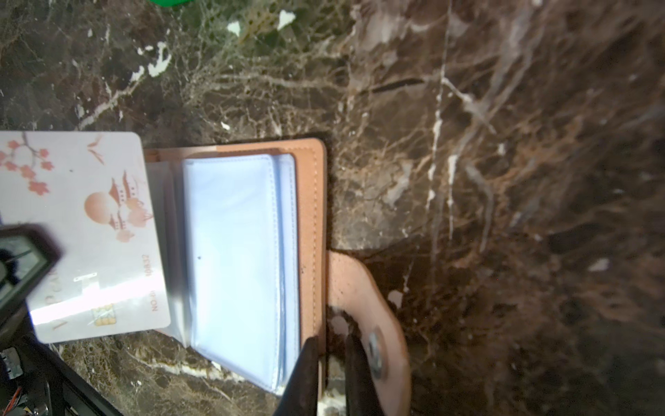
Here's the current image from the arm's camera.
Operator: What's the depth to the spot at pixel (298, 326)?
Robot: 9.6cm, roughly.
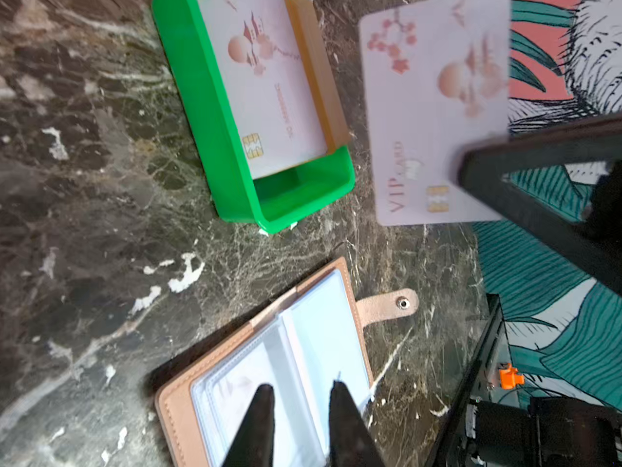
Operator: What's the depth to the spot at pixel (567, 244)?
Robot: 12.9cm, roughly.
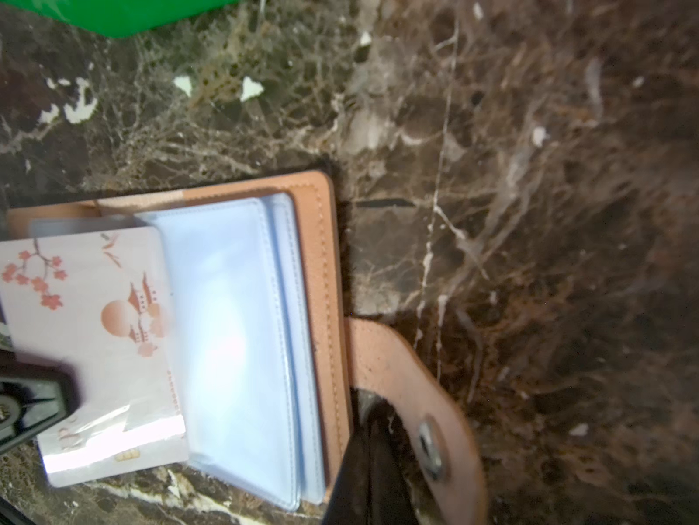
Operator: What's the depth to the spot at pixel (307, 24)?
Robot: 8.5cm, roughly.
